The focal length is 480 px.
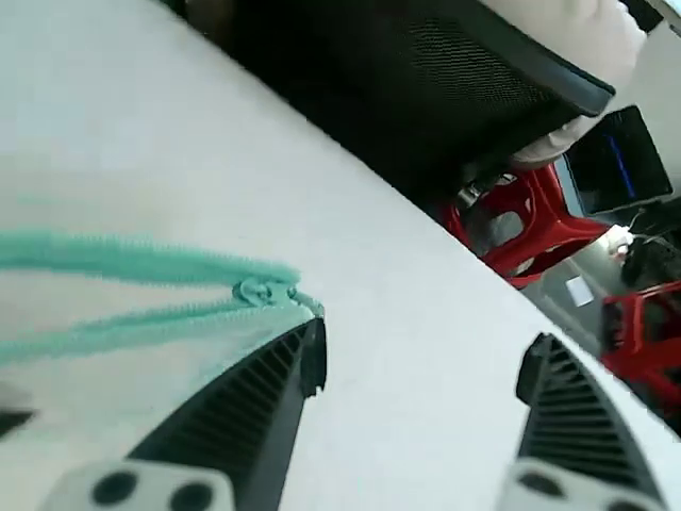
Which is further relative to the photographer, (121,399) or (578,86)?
(578,86)

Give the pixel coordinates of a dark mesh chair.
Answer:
(468, 64)

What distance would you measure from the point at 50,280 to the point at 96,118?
13.7 cm

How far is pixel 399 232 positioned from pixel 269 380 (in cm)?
36.5

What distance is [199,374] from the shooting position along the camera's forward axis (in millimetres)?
315

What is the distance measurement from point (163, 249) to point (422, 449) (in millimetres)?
254

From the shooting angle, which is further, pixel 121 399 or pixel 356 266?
pixel 356 266

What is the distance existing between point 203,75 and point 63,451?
32.3 cm

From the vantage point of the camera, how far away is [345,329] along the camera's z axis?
1.288ft

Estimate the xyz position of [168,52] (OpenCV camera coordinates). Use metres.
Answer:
(-0.164, -0.183, 0.433)

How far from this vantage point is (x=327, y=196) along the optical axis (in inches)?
17.37

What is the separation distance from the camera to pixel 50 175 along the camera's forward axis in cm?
33.9

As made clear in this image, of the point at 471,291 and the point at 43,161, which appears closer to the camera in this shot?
the point at 43,161

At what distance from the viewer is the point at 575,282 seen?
6.028 feet

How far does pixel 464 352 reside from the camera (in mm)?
442

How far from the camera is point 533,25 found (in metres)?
0.413

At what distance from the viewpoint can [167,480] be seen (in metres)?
0.073

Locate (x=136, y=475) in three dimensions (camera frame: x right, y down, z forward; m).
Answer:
(-0.033, 0.034, 0.074)
